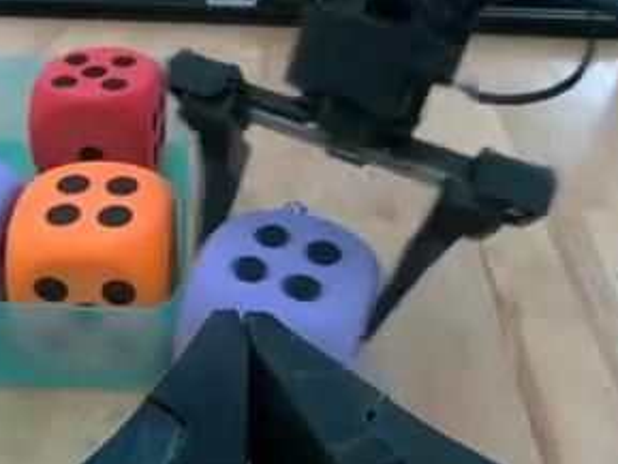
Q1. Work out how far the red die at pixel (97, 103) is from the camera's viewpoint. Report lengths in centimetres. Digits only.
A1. 40.0

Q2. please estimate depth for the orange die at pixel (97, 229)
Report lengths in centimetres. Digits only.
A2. 30.8

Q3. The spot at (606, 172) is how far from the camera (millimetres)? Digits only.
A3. 532

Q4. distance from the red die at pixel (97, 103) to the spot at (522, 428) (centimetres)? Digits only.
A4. 28.6

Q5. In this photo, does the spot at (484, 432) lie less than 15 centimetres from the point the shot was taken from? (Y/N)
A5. N

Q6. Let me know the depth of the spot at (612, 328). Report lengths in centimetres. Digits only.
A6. 41.2

